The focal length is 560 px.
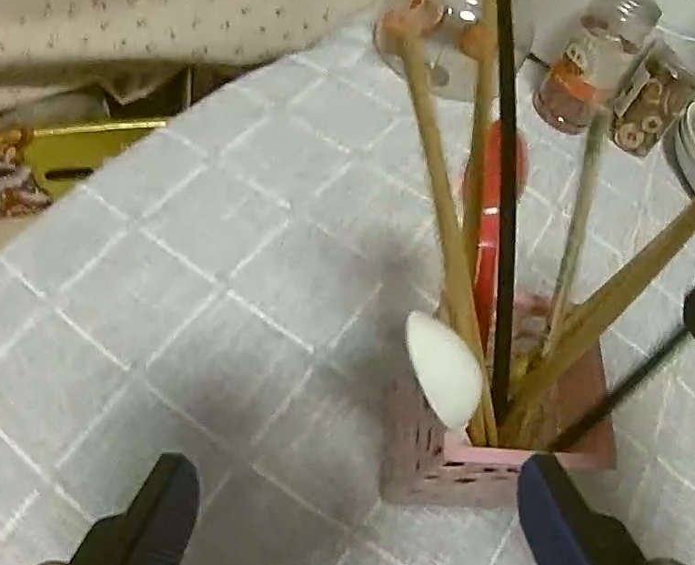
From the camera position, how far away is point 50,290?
0.934 ft

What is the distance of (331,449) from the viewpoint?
10.83 inches

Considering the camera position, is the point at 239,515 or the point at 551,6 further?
the point at 551,6

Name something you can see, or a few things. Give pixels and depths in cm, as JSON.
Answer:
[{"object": "red utensil", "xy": [491, 203], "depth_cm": 20.5}, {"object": "grey checked tablecloth", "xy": [199, 341], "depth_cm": 29.0}, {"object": "pink perforated utensil holder", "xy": [472, 469], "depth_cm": 20.5}, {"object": "white spoon", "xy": [449, 368], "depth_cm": 16.8}]

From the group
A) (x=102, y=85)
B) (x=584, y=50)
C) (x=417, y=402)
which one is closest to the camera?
(x=417, y=402)

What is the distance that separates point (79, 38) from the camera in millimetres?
494

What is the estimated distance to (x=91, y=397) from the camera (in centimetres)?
26.0

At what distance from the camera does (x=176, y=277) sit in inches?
12.12

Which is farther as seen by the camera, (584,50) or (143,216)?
(584,50)

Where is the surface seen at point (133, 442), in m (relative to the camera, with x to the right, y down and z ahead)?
(-0.106, 0.077, 0.253)

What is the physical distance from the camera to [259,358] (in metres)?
0.293

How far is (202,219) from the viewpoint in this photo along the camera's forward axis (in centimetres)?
33.3

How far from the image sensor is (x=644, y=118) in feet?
1.500

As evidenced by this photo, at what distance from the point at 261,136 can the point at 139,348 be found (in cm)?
17.7

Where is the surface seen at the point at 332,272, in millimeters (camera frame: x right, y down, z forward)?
(-9, -6, 332)

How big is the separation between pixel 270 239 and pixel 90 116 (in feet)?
1.252

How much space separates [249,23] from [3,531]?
1.800 feet

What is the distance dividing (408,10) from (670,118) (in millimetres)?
265
